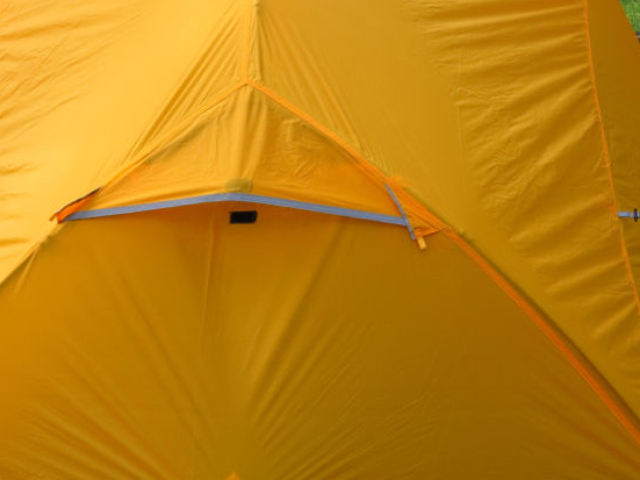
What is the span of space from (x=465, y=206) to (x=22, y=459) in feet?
4.65

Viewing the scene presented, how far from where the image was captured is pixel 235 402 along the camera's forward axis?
8.43 feet

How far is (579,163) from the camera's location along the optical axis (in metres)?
3.10

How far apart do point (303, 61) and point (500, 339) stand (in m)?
0.98

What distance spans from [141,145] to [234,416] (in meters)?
0.80

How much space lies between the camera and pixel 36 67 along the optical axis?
10.6ft

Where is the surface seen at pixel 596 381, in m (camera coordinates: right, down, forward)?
(0.75, 0.39, 2.71)

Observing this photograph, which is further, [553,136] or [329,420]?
[553,136]

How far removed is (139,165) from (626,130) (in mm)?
1688

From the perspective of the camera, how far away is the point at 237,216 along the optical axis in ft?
8.67

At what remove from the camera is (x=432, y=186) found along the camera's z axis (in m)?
2.76

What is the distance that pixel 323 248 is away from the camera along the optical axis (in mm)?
2658

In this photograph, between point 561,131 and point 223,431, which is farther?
point 561,131

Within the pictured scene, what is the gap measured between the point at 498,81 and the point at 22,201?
1.52 metres

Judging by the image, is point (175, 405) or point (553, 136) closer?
point (175, 405)

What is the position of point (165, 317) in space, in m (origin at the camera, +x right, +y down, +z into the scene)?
(-0.42, 0.21, 2.64)

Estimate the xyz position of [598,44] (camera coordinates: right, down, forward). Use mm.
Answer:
(952, -669, 3387)

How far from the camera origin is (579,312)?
2809mm

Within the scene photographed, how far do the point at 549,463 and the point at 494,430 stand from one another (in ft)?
0.58

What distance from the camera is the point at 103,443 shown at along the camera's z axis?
2.62m

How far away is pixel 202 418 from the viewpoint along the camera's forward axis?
2.57m
